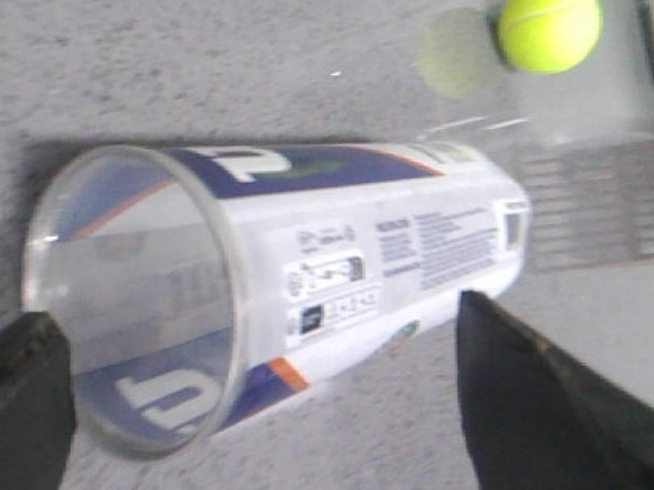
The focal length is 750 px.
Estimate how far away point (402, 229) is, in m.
0.217
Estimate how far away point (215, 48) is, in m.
0.280
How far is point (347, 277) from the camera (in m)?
0.191
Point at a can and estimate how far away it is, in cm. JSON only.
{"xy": [290, 260], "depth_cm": 17.4}
